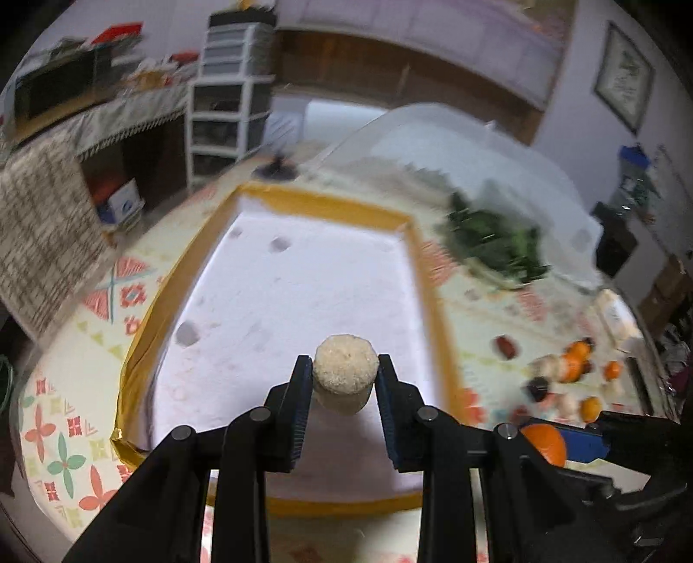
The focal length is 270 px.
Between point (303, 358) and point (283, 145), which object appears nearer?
point (303, 358)

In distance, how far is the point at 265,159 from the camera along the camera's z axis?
0.477m

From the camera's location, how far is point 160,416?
14.2 cm

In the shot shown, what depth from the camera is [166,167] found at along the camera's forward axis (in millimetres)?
1179

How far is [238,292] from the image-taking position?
9.31 inches

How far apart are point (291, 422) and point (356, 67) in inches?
65.29

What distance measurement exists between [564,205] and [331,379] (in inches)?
25.41

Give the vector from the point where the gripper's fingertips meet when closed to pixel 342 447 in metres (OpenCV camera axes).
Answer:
(-0.001, 0.073, 0.033)

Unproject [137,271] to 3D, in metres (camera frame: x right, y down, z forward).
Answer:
(-0.226, -0.024, 0.226)

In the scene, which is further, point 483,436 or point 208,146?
point 208,146

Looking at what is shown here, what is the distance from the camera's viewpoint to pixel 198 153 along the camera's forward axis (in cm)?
119.1

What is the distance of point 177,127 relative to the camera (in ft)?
3.345

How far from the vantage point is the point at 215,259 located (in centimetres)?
25.9

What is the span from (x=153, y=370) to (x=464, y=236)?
0.407 metres

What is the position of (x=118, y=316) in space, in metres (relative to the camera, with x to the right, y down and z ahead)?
(-0.216, 0.022, 0.185)

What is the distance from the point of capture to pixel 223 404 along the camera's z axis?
165 mm

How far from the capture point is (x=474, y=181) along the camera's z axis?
0.512m

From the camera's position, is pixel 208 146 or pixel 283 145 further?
pixel 208 146

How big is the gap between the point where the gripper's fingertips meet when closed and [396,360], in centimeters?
10.7

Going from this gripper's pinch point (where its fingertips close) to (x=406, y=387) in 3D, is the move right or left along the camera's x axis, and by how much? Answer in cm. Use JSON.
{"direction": "right", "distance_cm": 2.3}

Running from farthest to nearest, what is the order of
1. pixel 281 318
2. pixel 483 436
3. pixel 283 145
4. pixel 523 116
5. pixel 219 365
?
1. pixel 523 116
2. pixel 283 145
3. pixel 281 318
4. pixel 219 365
5. pixel 483 436

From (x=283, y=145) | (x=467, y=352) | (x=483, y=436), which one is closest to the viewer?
(x=483, y=436)

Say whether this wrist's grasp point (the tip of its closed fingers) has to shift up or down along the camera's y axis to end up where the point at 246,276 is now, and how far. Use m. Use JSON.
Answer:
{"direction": "up", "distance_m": 0.051}

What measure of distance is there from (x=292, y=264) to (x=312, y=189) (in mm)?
200

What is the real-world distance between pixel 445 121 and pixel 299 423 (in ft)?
1.910

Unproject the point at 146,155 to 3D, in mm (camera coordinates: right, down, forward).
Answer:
(-1156, -810, 1078)

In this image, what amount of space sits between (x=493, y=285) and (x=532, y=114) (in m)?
1.400
